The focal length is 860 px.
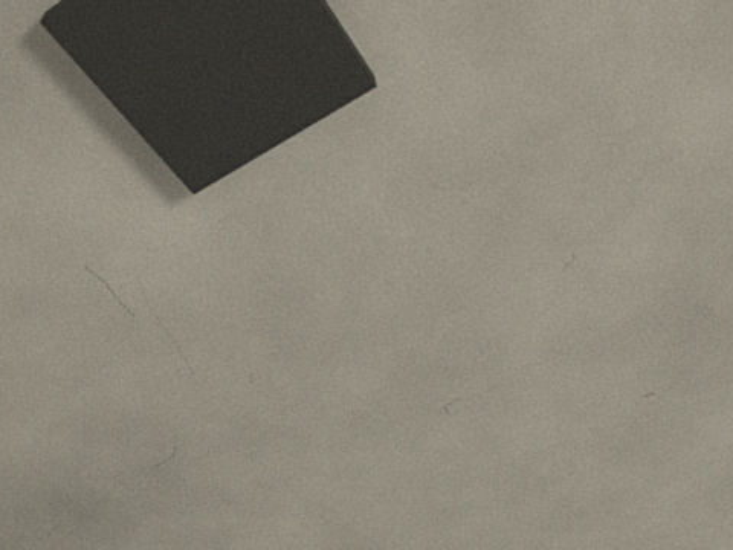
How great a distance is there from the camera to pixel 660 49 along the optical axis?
0.18 m

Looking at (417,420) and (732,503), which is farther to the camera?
(732,503)

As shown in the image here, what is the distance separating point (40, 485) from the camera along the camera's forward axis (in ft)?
0.81

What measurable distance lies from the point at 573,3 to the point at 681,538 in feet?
0.65

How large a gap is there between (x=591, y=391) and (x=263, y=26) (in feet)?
0.46

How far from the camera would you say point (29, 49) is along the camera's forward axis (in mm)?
168

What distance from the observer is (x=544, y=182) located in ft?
0.65

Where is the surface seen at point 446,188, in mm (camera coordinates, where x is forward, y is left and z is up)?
(196, -18, 20)

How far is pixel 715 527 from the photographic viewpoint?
290 millimetres

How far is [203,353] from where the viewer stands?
0.727 ft

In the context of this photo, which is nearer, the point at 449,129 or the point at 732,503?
the point at 449,129

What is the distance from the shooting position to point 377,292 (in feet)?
0.70

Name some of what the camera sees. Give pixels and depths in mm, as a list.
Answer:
- tile [213,72]: 169 mm

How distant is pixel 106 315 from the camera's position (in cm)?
21.1

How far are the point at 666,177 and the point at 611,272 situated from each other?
0.03m

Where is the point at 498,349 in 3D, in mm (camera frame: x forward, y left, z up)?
(229, -35, -20)

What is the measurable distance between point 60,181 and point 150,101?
0.03 meters
